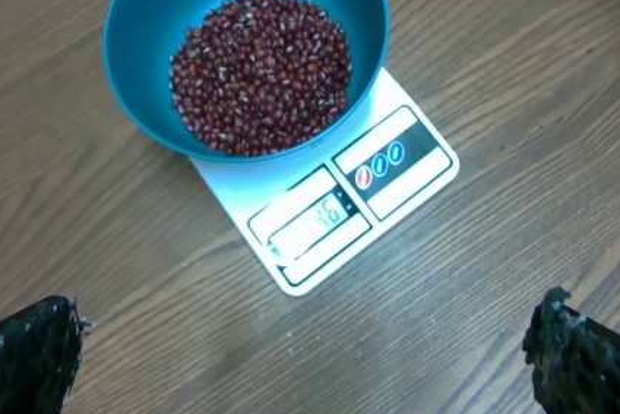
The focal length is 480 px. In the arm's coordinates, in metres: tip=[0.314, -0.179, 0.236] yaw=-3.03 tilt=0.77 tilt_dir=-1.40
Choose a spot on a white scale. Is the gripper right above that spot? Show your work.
White scale: at (345, 205)
Going straight down, the gripper lands at: (328, 315)
Gap right in the picture ≈ 0.013 m
Gap up in the picture ≈ 0.072 m
Picture right, in the arm's axes = (cos(yaw), sin(yaw)) = (cos(-3.03), sin(-3.03)) = (-0.994, -0.111)
Picture up, in the arm's axes = (-sin(yaw), cos(yaw)) = (0.111, -0.994)
Move = gap right · picture right + gap up · picture up = 0.013 · (-0.994, -0.111) + 0.072 · (0.111, -0.994) = (-0.005, -0.073) m
New position = tip + move = (0.314, -0.179) + (-0.005, -0.073) = (0.309, -0.252) m
Length of the move = √((-0.005)² + (-0.073)²) = 0.073 m
Lined up (within 0.02 m)? 0.073 ≥ 0.02, so no
